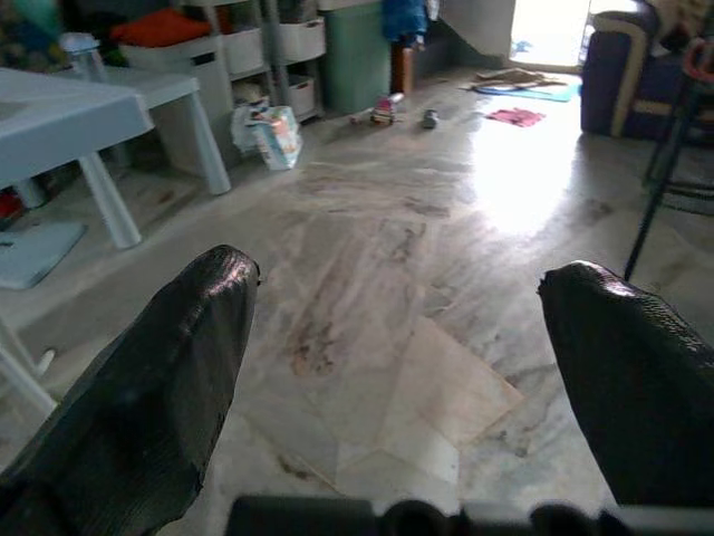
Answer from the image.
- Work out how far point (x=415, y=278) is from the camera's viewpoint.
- The depth is 120.0 centimetres.
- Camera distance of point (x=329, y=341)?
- 104.2 centimetres, roughly.
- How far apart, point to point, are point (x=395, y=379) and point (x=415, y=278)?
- Roughly 33.2 centimetres.
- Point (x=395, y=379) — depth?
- Somewhere near 94.5 centimetres.
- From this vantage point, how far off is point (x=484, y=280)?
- Approximately 117.2 centimetres.
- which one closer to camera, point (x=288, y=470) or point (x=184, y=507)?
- Looks like point (x=184, y=507).
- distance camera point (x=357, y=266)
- 125.8 centimetres or so.
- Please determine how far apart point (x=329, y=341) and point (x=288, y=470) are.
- I get 30.6 centimetres.
